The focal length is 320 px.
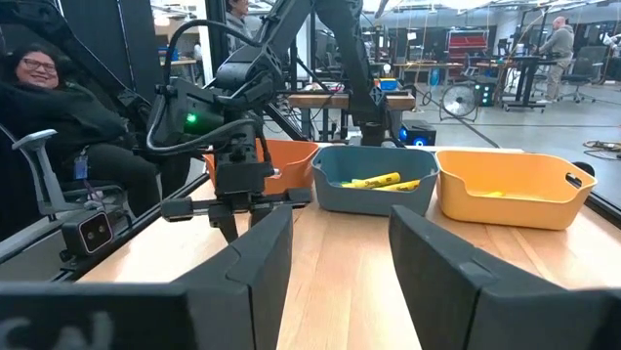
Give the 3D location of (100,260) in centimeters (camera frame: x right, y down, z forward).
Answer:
(-28.1, 11.4, 42.0)

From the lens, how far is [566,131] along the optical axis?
10.573 feet

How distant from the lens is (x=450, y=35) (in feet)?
12.006

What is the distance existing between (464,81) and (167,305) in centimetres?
432.0

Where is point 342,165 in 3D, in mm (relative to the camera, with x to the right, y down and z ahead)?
(63, -19, 634)

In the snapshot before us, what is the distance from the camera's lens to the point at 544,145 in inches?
112.22

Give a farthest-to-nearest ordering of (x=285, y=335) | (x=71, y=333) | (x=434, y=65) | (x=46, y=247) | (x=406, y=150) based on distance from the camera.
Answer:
(x=434, y=65)
(x=406, y=150)
(x=46, y=247)
(x=285, y=335)
(x=71, y=333)

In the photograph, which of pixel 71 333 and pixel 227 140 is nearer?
pixel 71 333

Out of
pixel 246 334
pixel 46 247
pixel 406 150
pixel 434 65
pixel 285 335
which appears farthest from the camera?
pixel 434 65

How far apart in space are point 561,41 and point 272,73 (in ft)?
15.015

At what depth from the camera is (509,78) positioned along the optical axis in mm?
3840

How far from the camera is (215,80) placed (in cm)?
41.2

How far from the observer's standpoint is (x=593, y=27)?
356.6 centimetres

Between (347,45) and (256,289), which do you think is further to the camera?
(347,45)

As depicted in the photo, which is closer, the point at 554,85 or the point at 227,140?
the point at 227,140

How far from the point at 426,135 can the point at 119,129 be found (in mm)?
2476

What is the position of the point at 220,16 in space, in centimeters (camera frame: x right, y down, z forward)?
(-20.1, -35.3, 70.4)

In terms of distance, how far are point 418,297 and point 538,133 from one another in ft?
12.782

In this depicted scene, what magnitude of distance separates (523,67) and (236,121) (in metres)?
4.470

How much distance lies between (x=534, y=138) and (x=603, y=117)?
54.94 inches

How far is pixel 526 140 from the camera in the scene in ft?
9.883

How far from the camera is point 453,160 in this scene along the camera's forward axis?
22.98 inches

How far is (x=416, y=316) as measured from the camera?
8.6 centimetres
